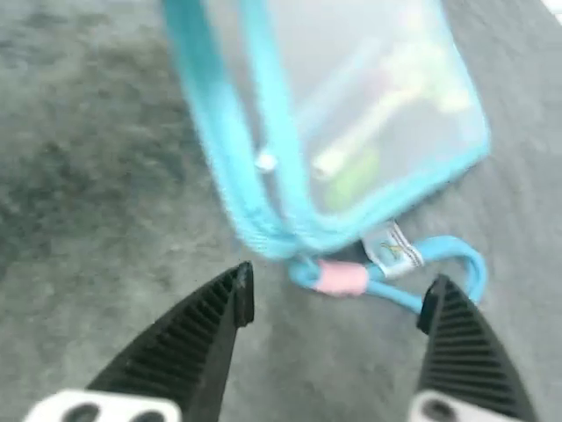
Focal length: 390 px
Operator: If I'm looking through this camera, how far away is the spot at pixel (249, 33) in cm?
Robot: It's about 11.5 cm away.
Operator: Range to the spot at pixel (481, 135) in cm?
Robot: I'd estimate 26.6 cm.
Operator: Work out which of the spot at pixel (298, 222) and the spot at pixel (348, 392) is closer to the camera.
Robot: The spot at pixel (298, 222) is in front.
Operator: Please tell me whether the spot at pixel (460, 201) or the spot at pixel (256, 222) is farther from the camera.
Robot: It would be the spot at pixel (460, 201).
